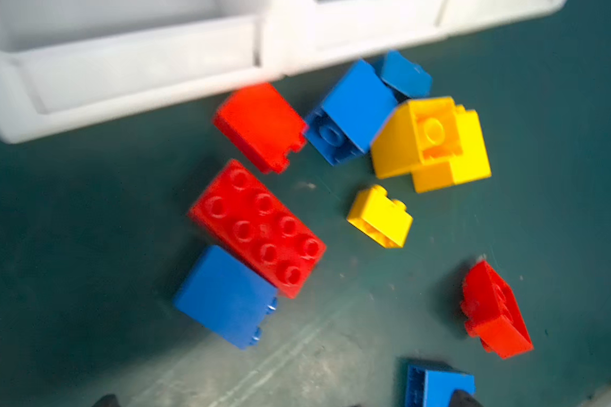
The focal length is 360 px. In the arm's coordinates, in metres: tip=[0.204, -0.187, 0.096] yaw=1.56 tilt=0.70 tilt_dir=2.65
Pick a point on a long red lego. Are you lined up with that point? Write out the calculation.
Long red lego: at (257, 227)
Where the gripper would land if lowered vertically: (220, 339)
Gap right in the image ~ 0.015 m
Gap up in the image ~ 0.047 m
Image right, in the arm's axes = (cos(yaw), sin(yaw)) = (cos(1.56), sin(1.56)) = (0.011, 1.000)
Image up, in the arm's axes = (-sin(yaw), cos(yaw)) = (-1.000, 0.011)
Move = gap right * image right + gap up * image up = 0.015 * (0.011, 1.000) + 0.047 * (-1.000, 0.011) = (-0.047, 0.016) m
Target = tip + move = (0.204, -0.187) + (-0.047, 0.016) = (0.157, -0.171) m
Distance to move = sqrt((-0.047)**2 + 0.016**2) = 0.050 m
Lined up (within 0.02 m)? 0.050 >= 0.02, so no
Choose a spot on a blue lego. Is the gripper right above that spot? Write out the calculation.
Blue lego: at (223, 296)
Where the gripper would land if lowered vertically: (220, 339)
Gap right in the image ~ 0.001 m
Gap up in the image ~ 0.018 m
Image right, in the arm's axes = (cos(yaw), sin(yaw)) = (cos(1.56), sin(1.56)) = (0.011, 1.000)
Image up, in the arm's axes = (-sin(yaw), cos(yaw)) = (-1.000, 0.011)
Move = gap right * image right + gap up * image up = 0.001 * (0.011, 1.000) + 0.018 * (-1.000, 0.011) = (-0.018, 0.001) m
Target = tip + move = (0.204, -0.187) + (-0.018, 0.001) = (0.186, -0.186) m
Distance to move = sqrt((-0.018)**2 + 0.001**2) = 0.018 m
Lined up (within 0.02 m)? 0.018 < 0.02, so yes
